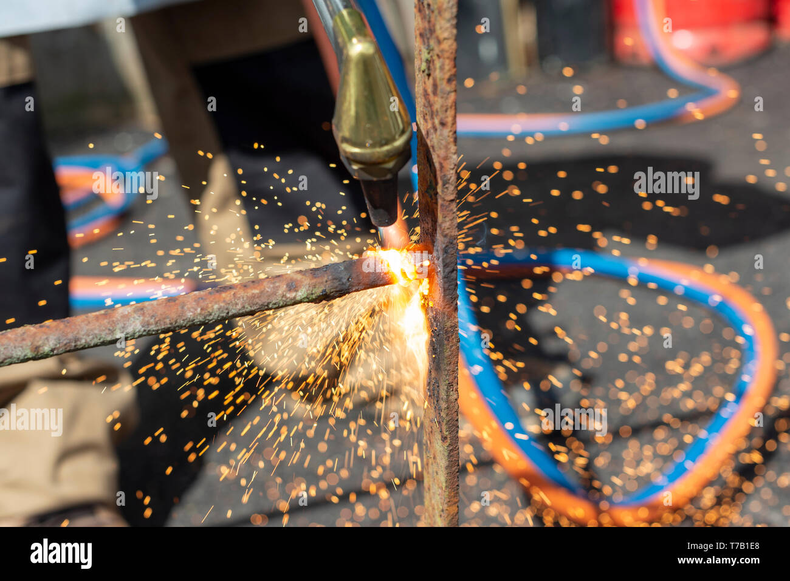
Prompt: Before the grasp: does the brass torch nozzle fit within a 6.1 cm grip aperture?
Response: yes

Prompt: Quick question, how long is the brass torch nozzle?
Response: approx. 9 cm

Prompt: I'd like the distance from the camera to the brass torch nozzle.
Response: approx. 41 cm

